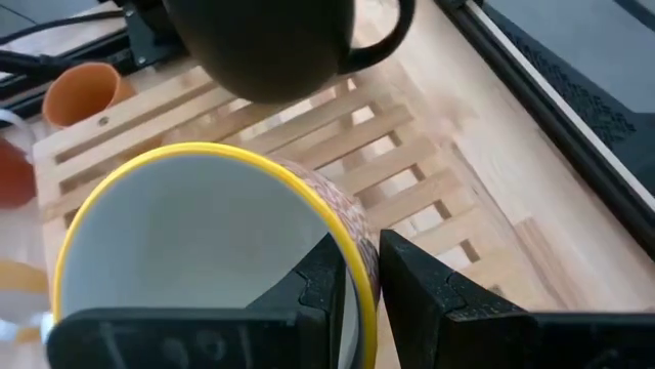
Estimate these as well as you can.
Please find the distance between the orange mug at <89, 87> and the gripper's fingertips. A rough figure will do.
Straight-line range from the fingertips to the orange mug at <89, 87>: 422 mm.
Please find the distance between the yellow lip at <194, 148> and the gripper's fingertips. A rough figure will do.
Straight-line range from the fingertips to the yellow lip at <194, 148>: 60 mm.
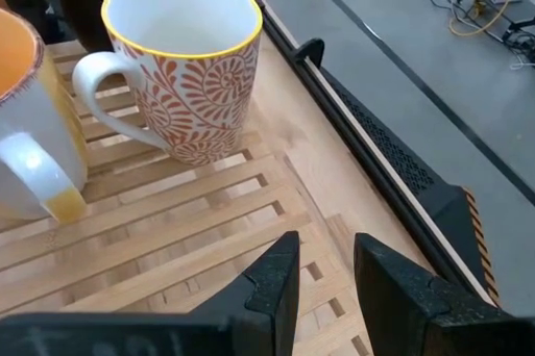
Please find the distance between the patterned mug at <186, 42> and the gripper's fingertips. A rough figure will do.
Straight-line range from the fingertips to the patterned mug at <186, 42>: 185 mm.
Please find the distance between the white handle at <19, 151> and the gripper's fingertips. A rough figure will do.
Straight-line range from the fingertips to the white handle at <19, 151>: 143 mm.
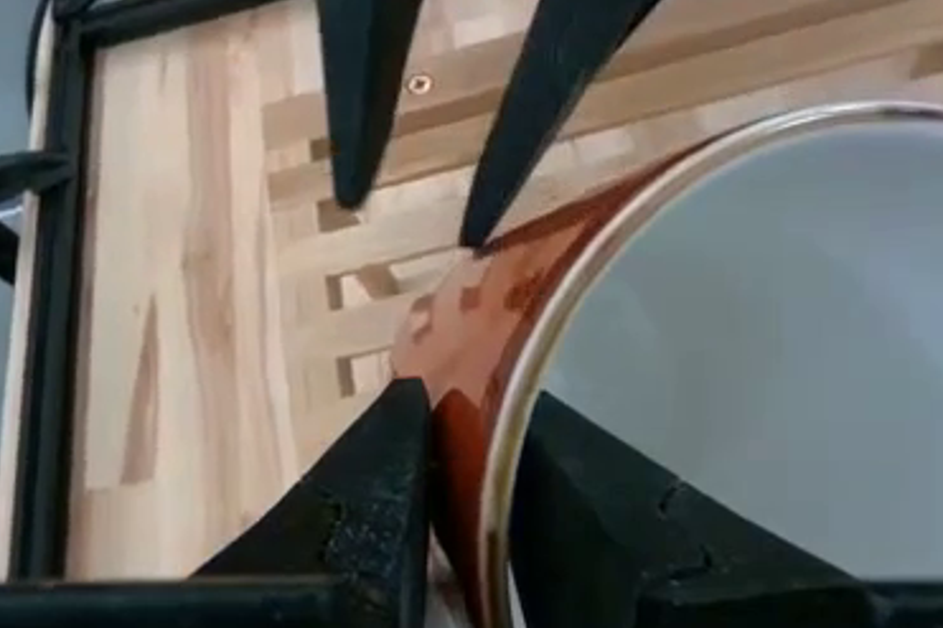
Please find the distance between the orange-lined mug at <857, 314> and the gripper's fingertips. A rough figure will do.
Straight-line range from the fingertips to the orange-lined mug at <857, 314>: 66 mm.
